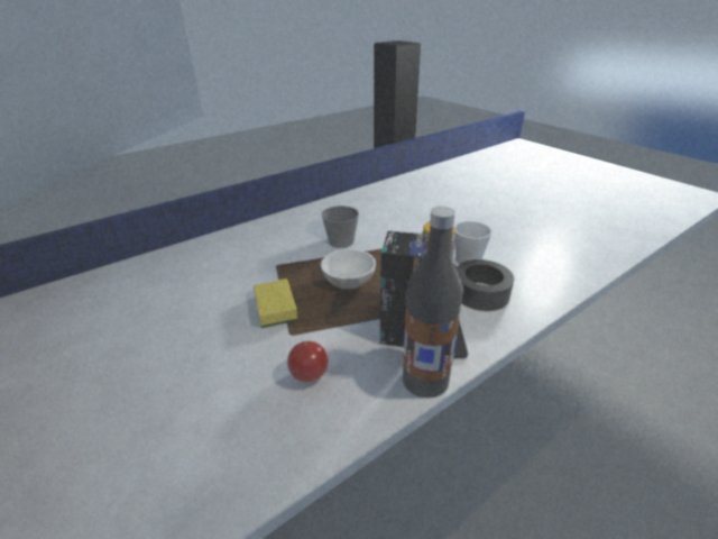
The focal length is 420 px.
[request] Can you tell how far the sponge seen at (275, 303) is from the camera? Answer in a sentence.
[reply] From the viewpoint of this photo, the sponge seen at (275, 303) is 0.813 m away.
[request] what is the distance from camera to the bowl seen at (348, 267) minus the distance to pixel (370, 383)
Answer in a sentence.
[reply] Along the viewing axis, the bowl seen at (348, 267) lies beyond pixel (370, 383) by 0.262 m.
[request] Which is the more faraway one, the cup seen at (471, 245) or the bottle seen at (432, 312)? Answer in a sentence.
[reply] Of the cup seen at (471, 245) and the bottle seen at (432, 312), the one with the larger depth is the cup.
[request] Say the depth of pixel (463, 247). Answer in a sentence.
[reply] From the viewpoint of this photo, pixel (463, 247) is 0.932 m away.
